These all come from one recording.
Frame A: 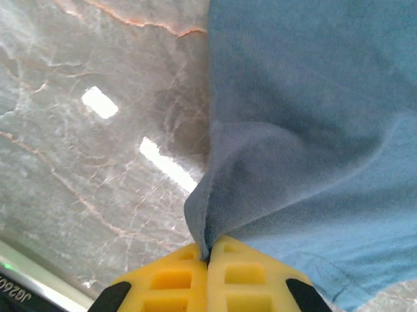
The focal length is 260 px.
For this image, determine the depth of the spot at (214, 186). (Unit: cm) 11.4 centimetres
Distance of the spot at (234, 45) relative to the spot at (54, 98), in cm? 8.4 centimetres
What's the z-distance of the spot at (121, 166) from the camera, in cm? 13.0 centimetres
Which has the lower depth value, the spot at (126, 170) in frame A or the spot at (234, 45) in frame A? The spot at (234, 45) in frame A
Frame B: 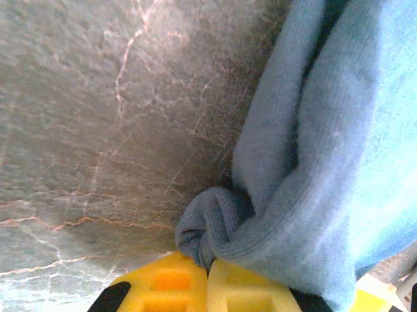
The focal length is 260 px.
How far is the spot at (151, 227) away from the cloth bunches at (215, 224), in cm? 2.1 centimetres
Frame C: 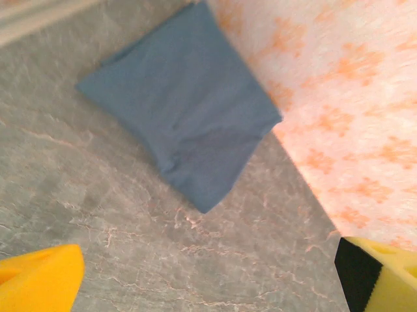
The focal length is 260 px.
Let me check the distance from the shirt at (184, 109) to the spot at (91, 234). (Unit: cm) 18.3 centimetres
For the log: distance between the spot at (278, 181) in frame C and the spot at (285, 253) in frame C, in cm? 12.4 centimetres
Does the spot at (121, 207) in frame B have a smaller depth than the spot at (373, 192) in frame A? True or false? True
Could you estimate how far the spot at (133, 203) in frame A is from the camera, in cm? 13.9 centimetres
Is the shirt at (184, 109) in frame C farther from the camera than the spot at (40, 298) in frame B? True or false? True
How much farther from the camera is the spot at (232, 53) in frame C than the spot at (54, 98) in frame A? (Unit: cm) 26.2 centimetres
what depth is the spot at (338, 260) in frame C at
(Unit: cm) 9.1 centimetres
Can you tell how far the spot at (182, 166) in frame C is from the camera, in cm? 31.1 centimetres
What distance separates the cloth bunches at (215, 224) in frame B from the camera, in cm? 6.9 centimetres
